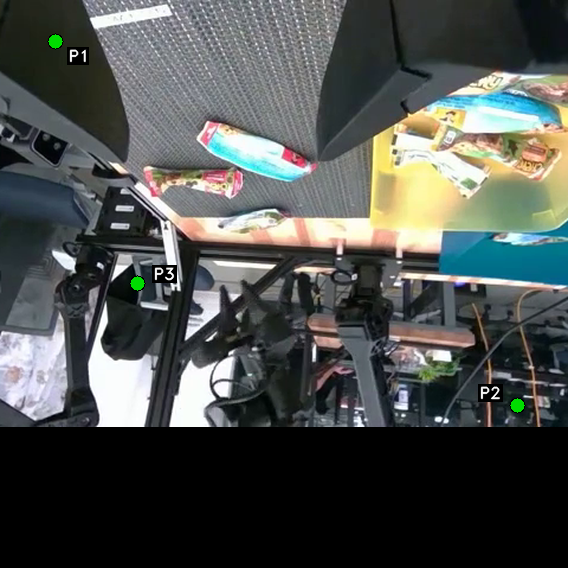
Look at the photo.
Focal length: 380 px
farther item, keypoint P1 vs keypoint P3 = Keypoint P3.
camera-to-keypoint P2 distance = 3.653 metres.
